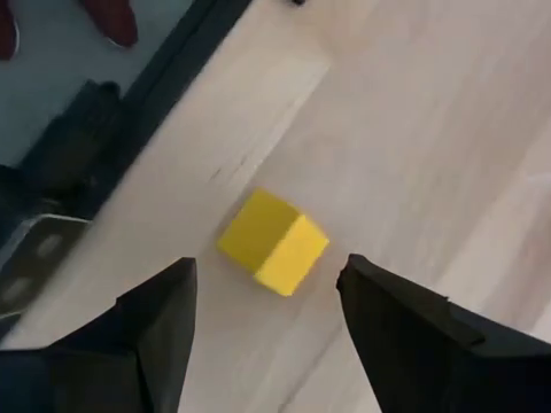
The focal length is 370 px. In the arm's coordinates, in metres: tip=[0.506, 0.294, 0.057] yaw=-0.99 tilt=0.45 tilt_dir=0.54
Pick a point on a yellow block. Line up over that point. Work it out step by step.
Yellow block: at (272, 242)
Spot straight below the gripper: (258, 264)
Offset right in the image ~ 0.005 m
Offset up in the image ~ 0.008 m
Image right, in the arm's axes = (cos(yaw), sin(yaw)) = (cos(-0.99), sin(-0.99)) = (0.549, -0.836)
Image up, in the arm's axes = (-sin(yaw), cos(yaw)) = (0.836, 0.549)
Move = offset right * image right + offset up * image up = 0.005 * (0.549, -0.836) + 0.008 * (0.836, 0.549) = (0.009, 0.000) m
New position = tip + move = (0.506, 0.294) + (0.009, 0.000) = (0.515, 0.294) m
Distance to move = sqrt(0.009**2 + 0.000**2) = 0.009 m
Lined up before moving (within 0.02 m)? 0.009 < 0.02, so yes
